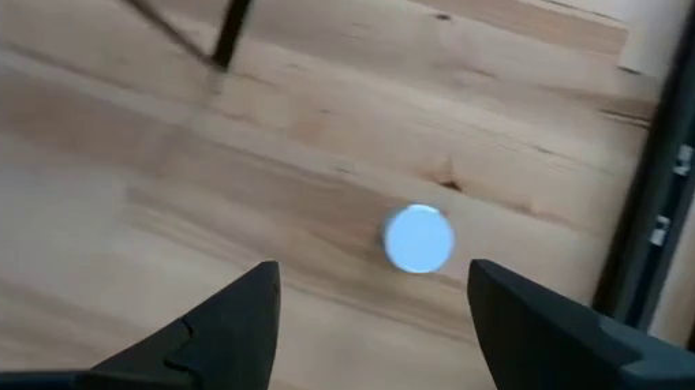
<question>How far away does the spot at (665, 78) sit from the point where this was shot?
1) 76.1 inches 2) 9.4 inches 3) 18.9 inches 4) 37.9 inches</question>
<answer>2</answer>
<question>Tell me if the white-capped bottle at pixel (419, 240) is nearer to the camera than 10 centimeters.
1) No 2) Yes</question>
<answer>1</answer>
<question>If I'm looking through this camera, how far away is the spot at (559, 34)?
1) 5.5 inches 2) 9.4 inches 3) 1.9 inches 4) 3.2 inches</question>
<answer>2</answer>
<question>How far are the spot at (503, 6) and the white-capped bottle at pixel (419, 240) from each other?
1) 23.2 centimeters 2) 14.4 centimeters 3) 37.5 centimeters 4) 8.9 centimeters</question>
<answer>2</answer>
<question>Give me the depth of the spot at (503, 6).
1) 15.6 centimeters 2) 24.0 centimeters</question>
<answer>2</answer>
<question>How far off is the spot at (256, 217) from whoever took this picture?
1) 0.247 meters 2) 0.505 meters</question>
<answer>1</answer>
